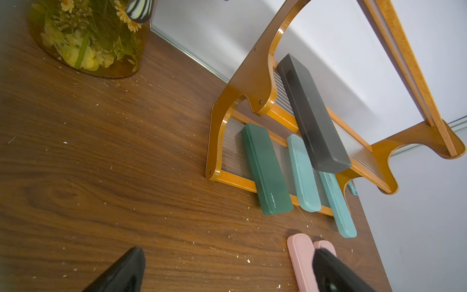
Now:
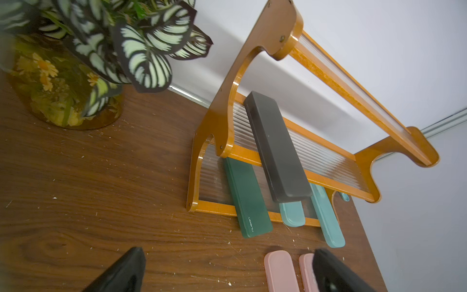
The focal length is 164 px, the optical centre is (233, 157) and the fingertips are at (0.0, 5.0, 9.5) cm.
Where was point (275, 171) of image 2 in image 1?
[318, 133]
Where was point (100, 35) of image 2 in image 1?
out of view
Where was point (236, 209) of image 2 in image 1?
[257, 185]
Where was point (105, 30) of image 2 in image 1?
out of view
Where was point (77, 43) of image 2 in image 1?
out of view
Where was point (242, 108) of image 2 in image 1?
[275, 73]
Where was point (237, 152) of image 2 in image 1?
[276, 110]
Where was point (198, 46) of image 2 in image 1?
out of view
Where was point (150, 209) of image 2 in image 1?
[169, 172]
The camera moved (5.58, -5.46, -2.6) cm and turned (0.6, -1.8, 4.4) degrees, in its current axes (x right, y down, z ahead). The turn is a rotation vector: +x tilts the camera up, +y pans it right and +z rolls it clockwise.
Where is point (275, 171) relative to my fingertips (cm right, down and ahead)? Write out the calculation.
Match in image 1: (318, 133)
Lens distortion: small
Corrected for the turn = (318, 133) rotated by (-0.6, 1.8, -4.4) degrees = (322, 128)
Shift in x = 322 - 275 = 47 px
Pixels from centre = 322 - 233 = 89 px
Depth = (focal length * move right - pixels from centre * move ahead) / shift = (164 * 5.58 - 89 * (-2.6)) / 47 = (915.12 - (-231.4)) / 47 = 1146.52 / 47 = 24.4 cm
Right of the camera: about 6.2 cm
Down from the camera: about 1.8 cm
Offset = (right, down, depth) - fingertips = (6.2, 1.8, 24.4) - (0.0, 5.0, 9.5) = (6.2, -3.2, 14.9) cm
Between the fingers? no
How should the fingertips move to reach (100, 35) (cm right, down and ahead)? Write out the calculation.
Match in image 1: out of view, so can't triangulate
Depth: about 12.8 cm
Right of the camera: about -10.4 cm
Down from the camera: about -9.0 cm
Offset = (right, down, depth) - fingertips = (-10.4, -9.0, 12.8) - (0.0, 5.0, 9.5) = (-10.4, -14.0, 3.3) cm
Between the fingers? no
